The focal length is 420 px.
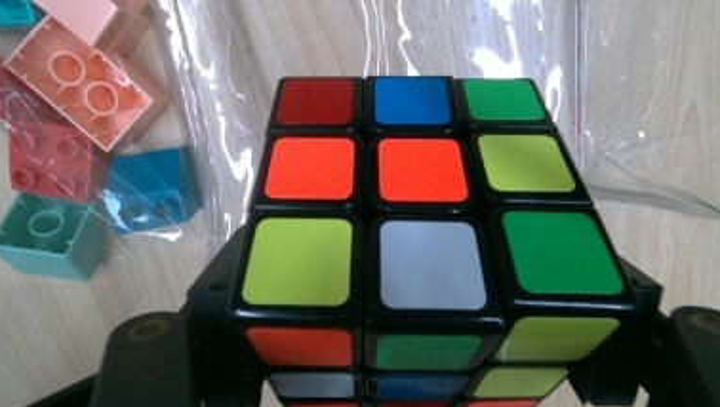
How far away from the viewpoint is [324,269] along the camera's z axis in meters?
0.068

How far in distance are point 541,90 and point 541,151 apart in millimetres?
145

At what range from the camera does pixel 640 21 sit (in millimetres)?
203

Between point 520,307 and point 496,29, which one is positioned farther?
point 496,29

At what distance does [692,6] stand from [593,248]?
21.2 cm

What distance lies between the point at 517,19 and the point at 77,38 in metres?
0.191

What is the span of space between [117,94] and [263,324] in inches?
6.07

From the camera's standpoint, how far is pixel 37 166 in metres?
0.180

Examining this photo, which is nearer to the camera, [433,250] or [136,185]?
[433,250]

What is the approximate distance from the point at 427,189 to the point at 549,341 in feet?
0.111

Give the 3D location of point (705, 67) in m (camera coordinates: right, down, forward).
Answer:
(0.180, -0.071, 0.212)

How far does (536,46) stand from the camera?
0.203m

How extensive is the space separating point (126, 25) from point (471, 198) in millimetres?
164

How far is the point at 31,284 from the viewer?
0.216 metres

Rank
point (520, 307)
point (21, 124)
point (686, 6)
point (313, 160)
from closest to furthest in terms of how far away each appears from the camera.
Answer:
1. point (520, 307)
2. point (313, 160)
3. point (21, 124)
4. point (686, 6)

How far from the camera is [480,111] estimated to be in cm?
9.2

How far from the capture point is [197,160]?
205mm

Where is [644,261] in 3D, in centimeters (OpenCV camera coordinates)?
(17.0, 3.5, 24.2)

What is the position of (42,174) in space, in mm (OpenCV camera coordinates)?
(-137, -13, 181)

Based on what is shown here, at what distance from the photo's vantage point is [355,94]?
0.096 metres

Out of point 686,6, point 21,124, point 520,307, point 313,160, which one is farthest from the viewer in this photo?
point 686,6

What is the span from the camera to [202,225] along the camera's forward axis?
0.705 feet
